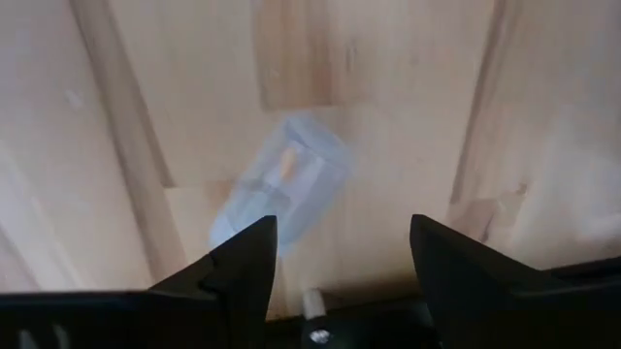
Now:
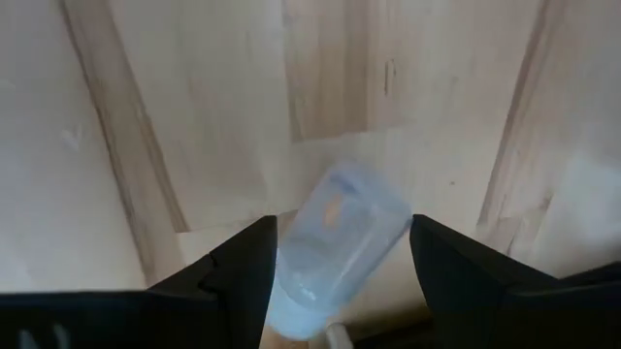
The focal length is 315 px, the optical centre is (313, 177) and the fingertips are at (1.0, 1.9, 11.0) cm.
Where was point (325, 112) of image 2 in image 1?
[291, 85]
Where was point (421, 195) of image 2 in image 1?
[389, 170]
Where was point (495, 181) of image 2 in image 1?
[466, 161]
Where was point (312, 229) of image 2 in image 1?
[277, 185]
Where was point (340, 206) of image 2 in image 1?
[305, 168]
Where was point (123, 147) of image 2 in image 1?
[118, 111]
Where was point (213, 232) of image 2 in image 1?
[196, 189]
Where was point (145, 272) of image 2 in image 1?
[137, 221]
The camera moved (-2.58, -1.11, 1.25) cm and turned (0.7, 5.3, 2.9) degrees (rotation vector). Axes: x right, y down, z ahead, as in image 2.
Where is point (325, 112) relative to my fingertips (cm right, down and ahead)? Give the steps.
In image 1: (291, 85)
Lens distortion: small
Corrected for the turn = (291, 85) rotated by (-0.7, -5.3, -2.9) degrees = (257, 90)
Parallax in x = 257 − 325 = -68 px
Pixels from centre = 257 − 313 = -56 px
Depth = (focal length × move right − pixels from centre × move ahead) ÷ parallax = (315 × (-2.58) − (-56) × 1.25) ÷ (-68) = (-812.7 − (-70)) ÷ (-68) = -742.7 ÷ (-68) = 10.9 cm
Right of the camera = (x − centre x) × depth ÷ focal length = (325 − 313) × 10.9 ÷ 315 = 0.4 cm
Down from the camera = (y − centre y) × depth ÷ focal length = (112 − 177) × 10.9 ÷ 315 = -2.2 cm
Offset = (right, down, depth) − fingertips = (0.4, -2.2, 10.9) − (1.0, 1.9, 11.0) = (-0.6, -4.1, -0.1) cm
Between the fingers? no
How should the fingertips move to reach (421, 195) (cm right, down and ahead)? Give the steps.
In image 1: (389, 170)
Lens distortion: small
Corrected for the turn = (389, 170) rotated by (-0.7, -5.3, -2.9) degrees = (358, 171)
Parallax in x = 358 − 421 = -63 px
Pixels from centre = 358 − 313 = 45 px
Depth = (focal length × move right − pixels from centre × move ahead) ÷ parallax = (315 × (-2.58) − 45 × 1.25) ÷ (-63) = (-812.7 − 56.25) ÷ (-63) = -868.95 ÷ (-63) = 13.8 cm
Right of the camera = (x − centre x) × depth ÷ focal length = (421 − 313) × 13.8 ÷ 315 = 4.7 cm
Down from the camera = (y − centre y) × depth ÷ focal length = (195 − 177) × 13.8 ÷ 315 = 0.8 cm
Offset = (right, down, depth) − fingertips = (4.7, 0.8, 13.8) − (1.0, 1.9, 11.0) = (3.7, -1.1, 2.8) cm
Between the fingers? no
